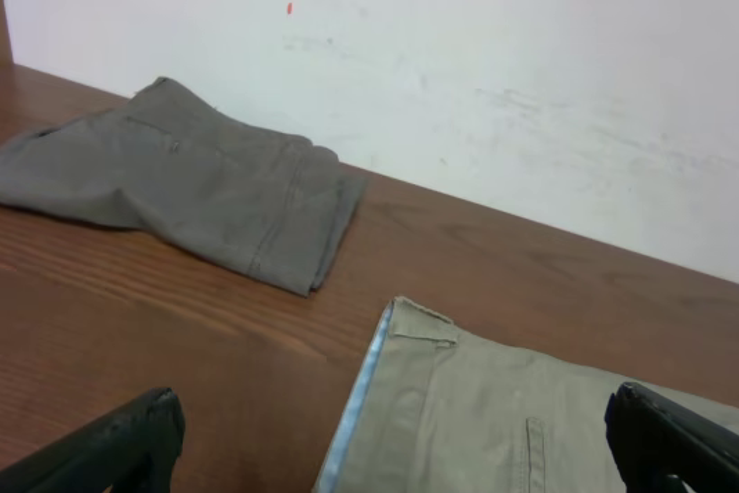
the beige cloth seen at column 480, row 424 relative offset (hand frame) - right 2.2 inches, down 6.3 inches, forward 5.7 inches
